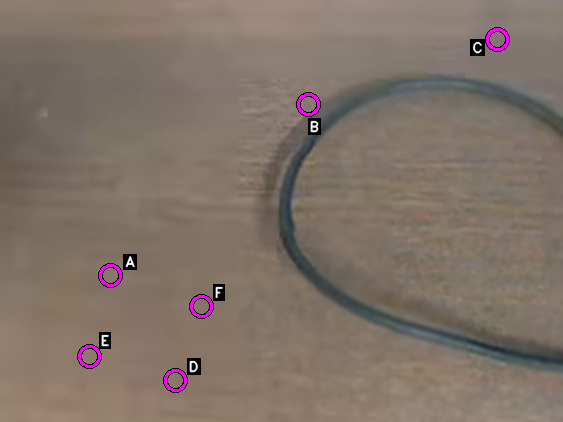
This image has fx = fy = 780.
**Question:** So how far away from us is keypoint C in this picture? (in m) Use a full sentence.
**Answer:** Looking through the camera, keypoint C is about 0.407 m away.

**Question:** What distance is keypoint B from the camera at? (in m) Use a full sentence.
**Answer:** The image puts keypoint B at a depth of 0.399 m.

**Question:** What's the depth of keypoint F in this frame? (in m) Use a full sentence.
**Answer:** From the lens, keypoint F is about 0.362 m away.

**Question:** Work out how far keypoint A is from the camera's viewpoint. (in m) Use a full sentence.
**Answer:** The distance between the camera and keypoint A comes out to 0.370 m.

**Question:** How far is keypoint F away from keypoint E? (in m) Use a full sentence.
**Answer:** distance from keypoint F to keypoint E is roughly 0.058 m

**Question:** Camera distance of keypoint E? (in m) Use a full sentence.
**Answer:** The image puts keypoint E at a depth of 0.355 m.

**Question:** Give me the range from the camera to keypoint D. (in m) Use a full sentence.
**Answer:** Relative to the camera, keypoint D sits at a depth of 0.350 m.

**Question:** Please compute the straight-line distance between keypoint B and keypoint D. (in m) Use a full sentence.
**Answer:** The actual distance between keypoint B and keypoint D is close to 0.154 m.

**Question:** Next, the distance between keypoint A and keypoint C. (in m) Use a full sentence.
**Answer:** The distance separating keypoint A and keypoint C is roughly 0.227 m.

